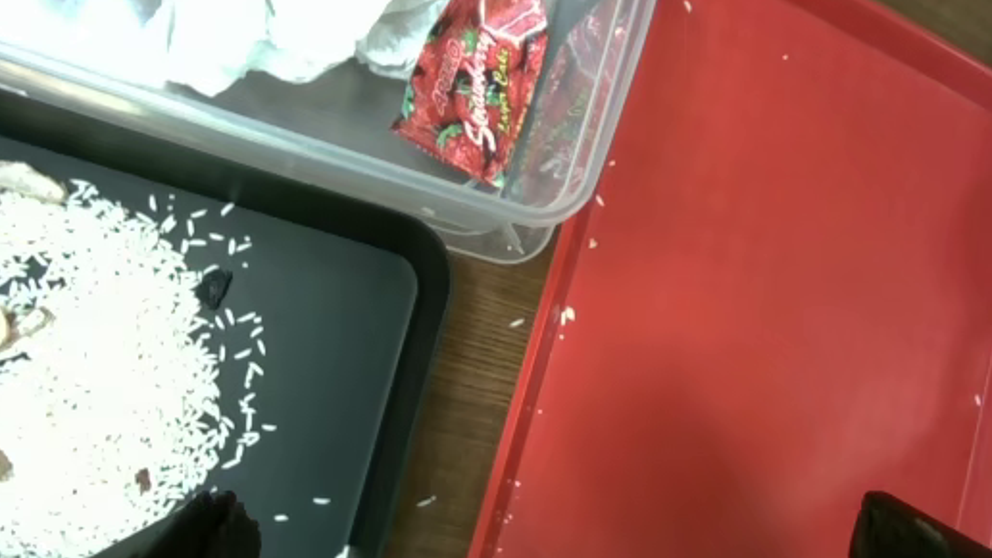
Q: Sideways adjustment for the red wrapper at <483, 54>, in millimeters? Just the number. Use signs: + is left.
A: 32
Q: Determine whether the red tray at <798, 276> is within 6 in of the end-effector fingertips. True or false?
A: False
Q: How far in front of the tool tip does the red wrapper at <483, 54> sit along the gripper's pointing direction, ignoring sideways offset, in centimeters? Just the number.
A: 22.2
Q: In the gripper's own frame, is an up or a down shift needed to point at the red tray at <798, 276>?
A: down
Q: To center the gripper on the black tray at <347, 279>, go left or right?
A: left
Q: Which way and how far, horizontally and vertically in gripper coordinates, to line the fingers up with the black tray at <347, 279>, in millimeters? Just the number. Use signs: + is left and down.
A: [89, 36]
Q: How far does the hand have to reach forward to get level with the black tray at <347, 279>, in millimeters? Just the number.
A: 174
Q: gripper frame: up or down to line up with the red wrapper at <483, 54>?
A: up
